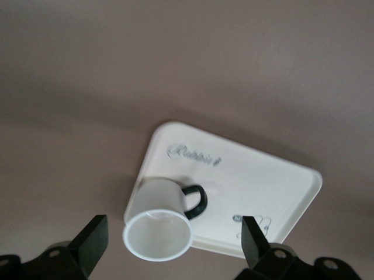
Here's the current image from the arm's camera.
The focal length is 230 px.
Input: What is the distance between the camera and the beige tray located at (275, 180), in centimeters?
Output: 39.1 cm
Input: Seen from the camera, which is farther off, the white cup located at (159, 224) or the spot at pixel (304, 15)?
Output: The white cup located at (159, 224)
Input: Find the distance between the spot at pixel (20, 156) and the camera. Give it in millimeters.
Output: 339 mm
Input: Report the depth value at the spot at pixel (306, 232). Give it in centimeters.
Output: 45.0 cm
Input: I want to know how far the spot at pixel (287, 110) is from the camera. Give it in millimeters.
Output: 345 mm
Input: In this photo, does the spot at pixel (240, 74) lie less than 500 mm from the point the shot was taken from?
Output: Yes
